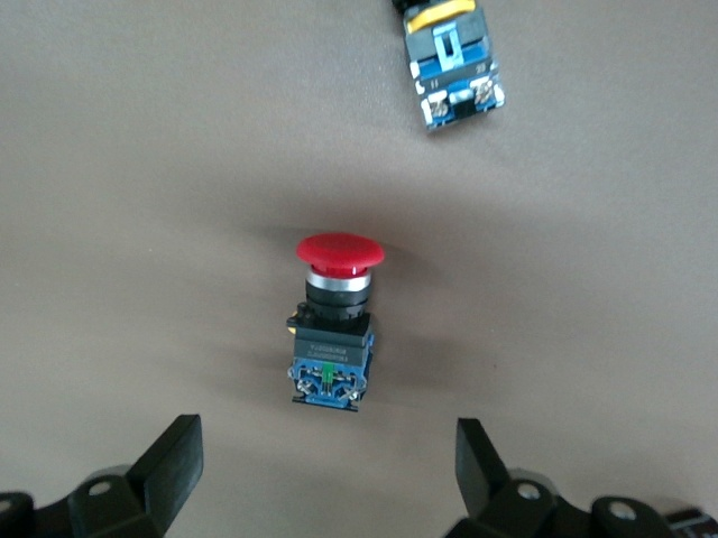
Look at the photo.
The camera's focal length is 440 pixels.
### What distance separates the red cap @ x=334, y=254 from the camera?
roughly 0.184 meters

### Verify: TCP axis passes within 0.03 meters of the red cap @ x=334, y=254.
no

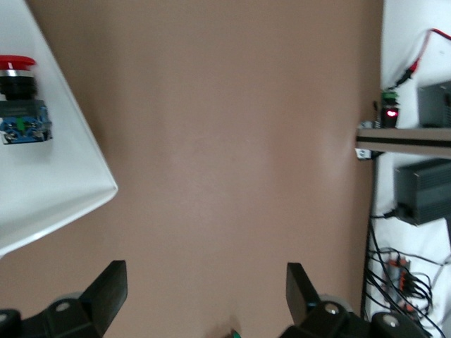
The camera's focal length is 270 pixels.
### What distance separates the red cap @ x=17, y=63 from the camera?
roughly 0.248 meters

